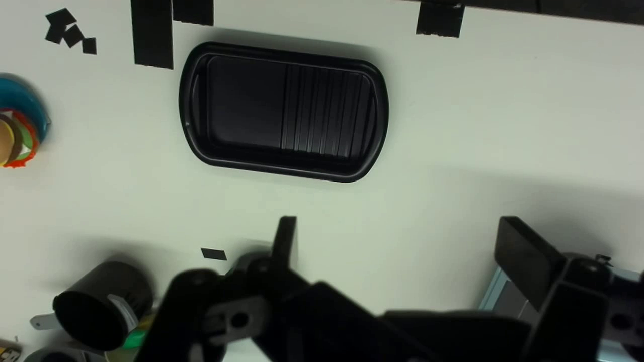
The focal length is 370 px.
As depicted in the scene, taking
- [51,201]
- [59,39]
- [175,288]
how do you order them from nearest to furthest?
[175,288] < [59,39] < [51,201]

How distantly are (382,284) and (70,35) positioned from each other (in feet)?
1.780

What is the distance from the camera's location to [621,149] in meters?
0.463

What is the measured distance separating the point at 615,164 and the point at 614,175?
16 millimetres

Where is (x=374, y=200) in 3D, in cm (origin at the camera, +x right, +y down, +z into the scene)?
(7.1, 2.6, 51.7)

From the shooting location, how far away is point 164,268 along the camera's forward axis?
590mm

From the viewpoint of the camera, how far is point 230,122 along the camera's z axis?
48.7cm

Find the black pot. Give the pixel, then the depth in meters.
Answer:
[107, 288], 0.524 meters

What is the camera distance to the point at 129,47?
0.460 metres

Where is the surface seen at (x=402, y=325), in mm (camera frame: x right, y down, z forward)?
(19, 35, 90)

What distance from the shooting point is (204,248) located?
0.570 m

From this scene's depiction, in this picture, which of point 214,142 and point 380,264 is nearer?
point 214,142

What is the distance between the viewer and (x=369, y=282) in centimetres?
57.6

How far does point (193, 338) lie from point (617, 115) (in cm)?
54.1

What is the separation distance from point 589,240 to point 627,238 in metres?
0.049

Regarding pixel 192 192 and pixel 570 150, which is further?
pixel 192 192

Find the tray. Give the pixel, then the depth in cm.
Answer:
(246, 100), 47.4 cm

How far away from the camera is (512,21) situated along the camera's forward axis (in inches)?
16.45

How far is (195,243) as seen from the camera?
1.862 ft
